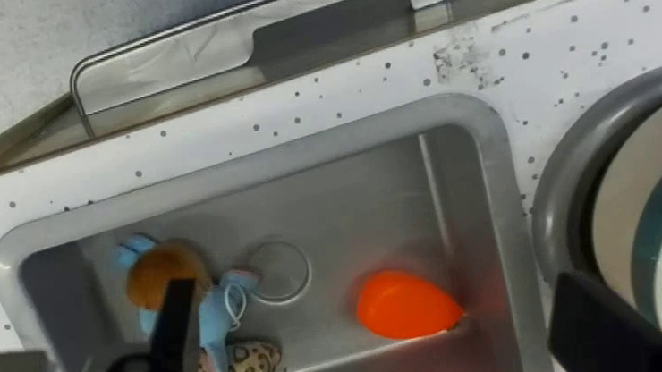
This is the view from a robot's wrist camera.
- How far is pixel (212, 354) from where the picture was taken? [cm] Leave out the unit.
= 37.3
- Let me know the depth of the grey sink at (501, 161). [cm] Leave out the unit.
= 30.1
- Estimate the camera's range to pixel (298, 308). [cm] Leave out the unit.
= 40.6
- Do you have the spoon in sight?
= nope
